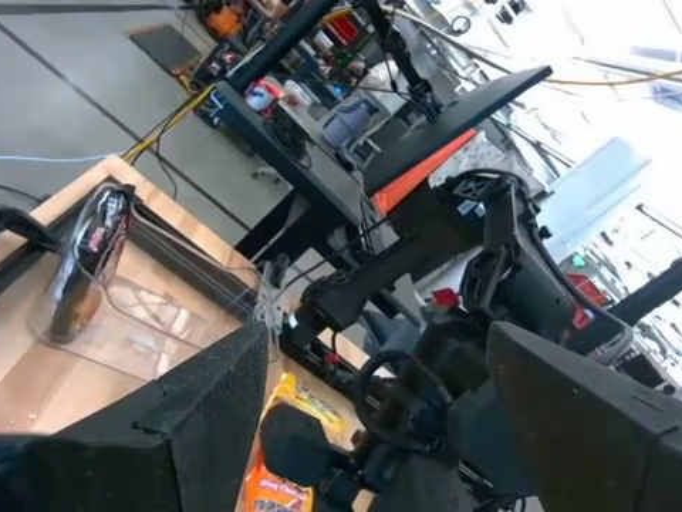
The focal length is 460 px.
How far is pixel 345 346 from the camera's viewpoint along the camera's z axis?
0.934 metres

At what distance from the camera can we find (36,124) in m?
2.067

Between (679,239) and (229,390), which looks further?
(679,239)

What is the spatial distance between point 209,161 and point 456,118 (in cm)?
255.0

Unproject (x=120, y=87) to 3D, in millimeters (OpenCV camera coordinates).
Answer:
(-1414, -1077, 2924)

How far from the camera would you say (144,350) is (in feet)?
1.745

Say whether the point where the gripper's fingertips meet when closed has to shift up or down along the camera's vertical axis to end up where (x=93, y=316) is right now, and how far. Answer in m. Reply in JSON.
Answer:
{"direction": "down", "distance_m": 0.043}

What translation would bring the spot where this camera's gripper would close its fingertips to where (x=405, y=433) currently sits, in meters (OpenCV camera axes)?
(0.033, 0.096, 0.192)

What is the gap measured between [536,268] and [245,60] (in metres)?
0.945

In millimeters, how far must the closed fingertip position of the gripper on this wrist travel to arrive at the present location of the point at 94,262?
387

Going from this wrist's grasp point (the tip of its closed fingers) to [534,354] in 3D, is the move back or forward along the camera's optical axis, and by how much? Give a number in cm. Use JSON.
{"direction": "back", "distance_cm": 2.4}

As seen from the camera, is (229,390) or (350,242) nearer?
(229,390)

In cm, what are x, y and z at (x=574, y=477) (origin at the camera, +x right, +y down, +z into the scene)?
(3.8, 3.6, 7.5)

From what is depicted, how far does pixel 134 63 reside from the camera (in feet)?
10.974

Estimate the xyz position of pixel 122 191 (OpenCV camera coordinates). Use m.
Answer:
(-0.242, -0.072, 0.506)

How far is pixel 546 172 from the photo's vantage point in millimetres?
4954

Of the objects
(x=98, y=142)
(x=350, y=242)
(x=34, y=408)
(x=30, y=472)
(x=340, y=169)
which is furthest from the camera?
(x=98, y=142)

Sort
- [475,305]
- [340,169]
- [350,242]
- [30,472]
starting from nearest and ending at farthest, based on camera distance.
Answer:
[30,472] → [475,305] → [350,242] → [340,169]

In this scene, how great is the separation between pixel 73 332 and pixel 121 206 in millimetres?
138

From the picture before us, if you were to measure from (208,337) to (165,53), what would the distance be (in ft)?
12.751

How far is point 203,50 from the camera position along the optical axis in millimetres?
4675

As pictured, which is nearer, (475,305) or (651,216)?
(475,305)

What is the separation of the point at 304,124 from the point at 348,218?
0.384 m

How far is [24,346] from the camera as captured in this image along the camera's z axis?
1.390 ft

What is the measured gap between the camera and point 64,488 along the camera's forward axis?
39mm

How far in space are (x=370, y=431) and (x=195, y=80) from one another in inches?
163.55

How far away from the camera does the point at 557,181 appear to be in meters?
4.571
